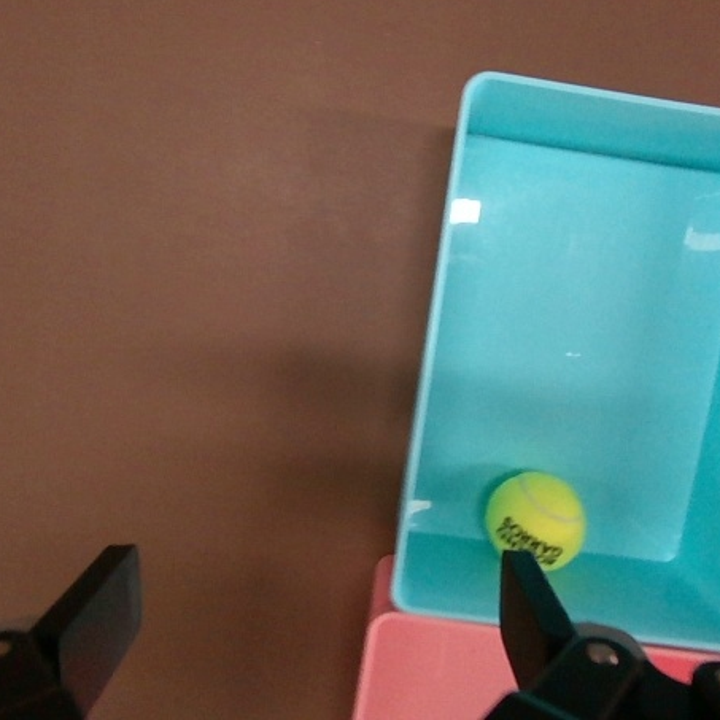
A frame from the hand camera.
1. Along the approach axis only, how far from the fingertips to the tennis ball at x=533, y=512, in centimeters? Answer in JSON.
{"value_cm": 25.0}
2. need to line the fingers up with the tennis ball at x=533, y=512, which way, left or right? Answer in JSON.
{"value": "right"}
